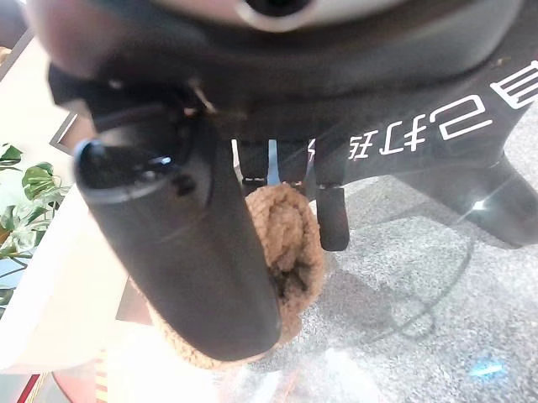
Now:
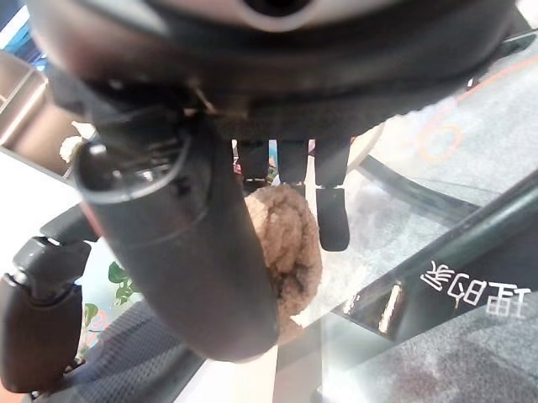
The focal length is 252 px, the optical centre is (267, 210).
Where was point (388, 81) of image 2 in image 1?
on the gripper
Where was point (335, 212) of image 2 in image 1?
moved
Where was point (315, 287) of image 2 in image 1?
moved
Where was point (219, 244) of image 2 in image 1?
on the gripper
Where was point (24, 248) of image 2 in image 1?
out of view
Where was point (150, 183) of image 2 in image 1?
moved
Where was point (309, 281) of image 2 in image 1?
moved
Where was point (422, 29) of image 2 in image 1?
on the gripper
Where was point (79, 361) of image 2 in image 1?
out of view
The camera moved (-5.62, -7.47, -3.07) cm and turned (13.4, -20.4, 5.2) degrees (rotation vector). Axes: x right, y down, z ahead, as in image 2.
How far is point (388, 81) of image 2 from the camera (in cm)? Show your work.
In image 1: it moves with the camera, so can't triangulate
Depth ≈ 5.0 cm
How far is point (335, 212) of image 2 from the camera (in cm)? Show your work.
In image 1: it moved, so can't triangulate
Depth ≈ 12.9 cm
